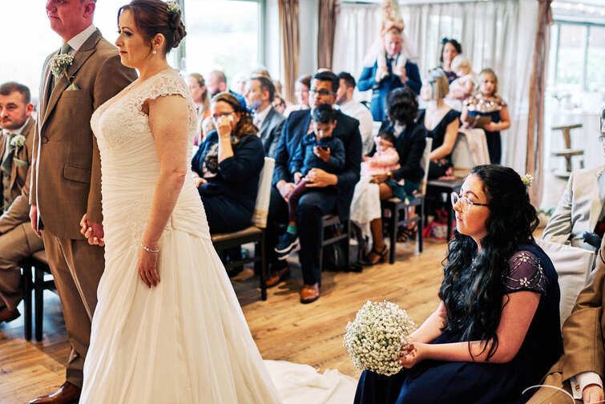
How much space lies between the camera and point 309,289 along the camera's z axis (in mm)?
4326

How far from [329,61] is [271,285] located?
5194mm

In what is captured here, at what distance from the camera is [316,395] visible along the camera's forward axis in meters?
2.92

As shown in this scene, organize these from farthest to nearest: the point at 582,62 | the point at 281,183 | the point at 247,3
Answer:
the point at 582,62
the point at 247,3
the point at 281,183

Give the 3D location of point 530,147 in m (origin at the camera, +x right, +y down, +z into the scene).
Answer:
(2.26, -0.54, 6.51)

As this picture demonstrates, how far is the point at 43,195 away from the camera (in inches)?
106

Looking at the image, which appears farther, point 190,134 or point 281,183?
point 281,183

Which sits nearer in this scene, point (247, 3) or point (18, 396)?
point (18, 396)

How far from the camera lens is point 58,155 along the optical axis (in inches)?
104

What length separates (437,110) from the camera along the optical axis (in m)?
5.97

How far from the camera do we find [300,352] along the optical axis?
348 centimetres

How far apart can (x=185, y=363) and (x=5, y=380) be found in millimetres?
1423

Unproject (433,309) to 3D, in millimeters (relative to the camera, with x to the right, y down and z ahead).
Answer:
(824, 675, 4152)

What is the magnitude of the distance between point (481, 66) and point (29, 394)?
5908 millimetres

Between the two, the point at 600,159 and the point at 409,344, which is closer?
the point at 409,344

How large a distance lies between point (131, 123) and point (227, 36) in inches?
273

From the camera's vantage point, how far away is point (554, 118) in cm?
953

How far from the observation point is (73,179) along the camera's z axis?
265cm

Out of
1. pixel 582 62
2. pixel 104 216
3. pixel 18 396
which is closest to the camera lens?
pixel 104 216

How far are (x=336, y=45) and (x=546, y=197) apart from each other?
349 cm

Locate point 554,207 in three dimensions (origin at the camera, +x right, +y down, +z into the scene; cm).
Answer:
(275, 6, 717)

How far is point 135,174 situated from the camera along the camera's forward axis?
2274mm

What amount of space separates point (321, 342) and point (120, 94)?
189 cm
